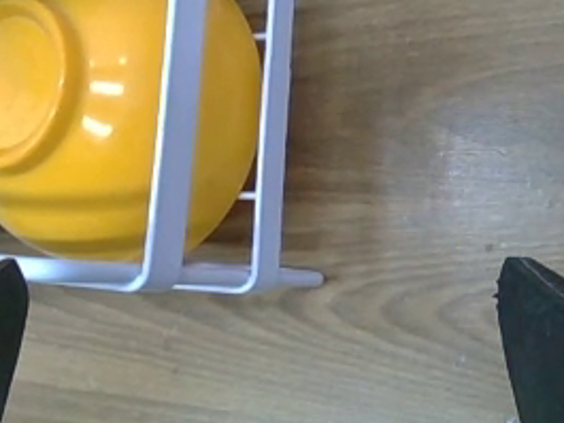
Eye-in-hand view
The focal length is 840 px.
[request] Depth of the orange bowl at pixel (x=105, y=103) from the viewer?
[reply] 9.3in
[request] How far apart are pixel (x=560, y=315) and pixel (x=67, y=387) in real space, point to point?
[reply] 11.1in
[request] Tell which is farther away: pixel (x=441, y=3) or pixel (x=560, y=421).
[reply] pixel (x=441, y=3)
